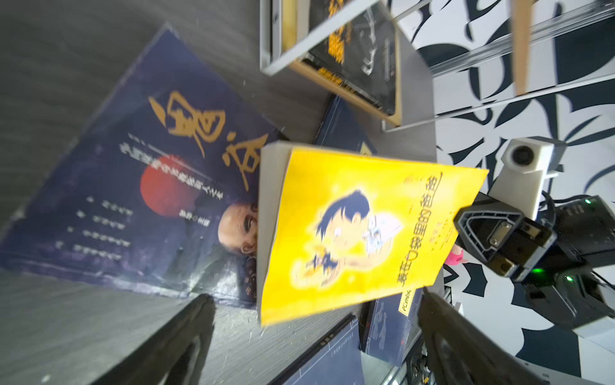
- depth offset the point at (x=535, y=130) relative to the point at (x=359, y=349): 31.0cm
- the point at (x=84, y=137) camera depth: 11.7cm
- camera range to the point at (x=80, y=96): 13.1cm
- closest to lens, the point at (x=316, y=245) or the point at (x=376, y=99): The point at (x=316, y=245)
- 3D distance between the point at (x=210, y=192) and the point at (x=376, y=99): 25.3cm
- depth reading for the point at (x=210, y=192): 16.3cm
